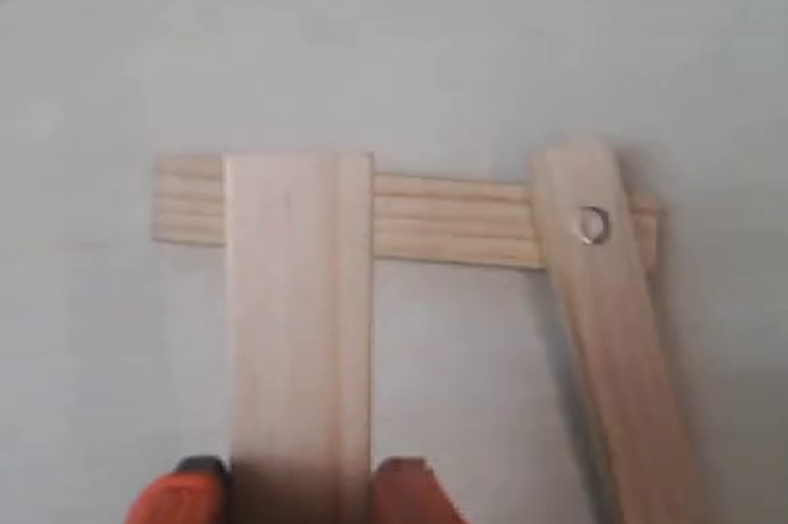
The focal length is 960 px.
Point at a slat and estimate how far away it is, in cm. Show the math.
Location: (299, 207)
Edge pixels: (233, 468), (369, 468)
Span in the image = 369 − 233 = 136 px
Actual span ≈ 1.5 cm
Distance = focal length × actual span / span in the image = 960 × 1.5 / 136 = 10.6 cm
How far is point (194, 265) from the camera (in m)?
0.201
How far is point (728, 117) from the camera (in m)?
0.221
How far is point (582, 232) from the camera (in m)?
0.201
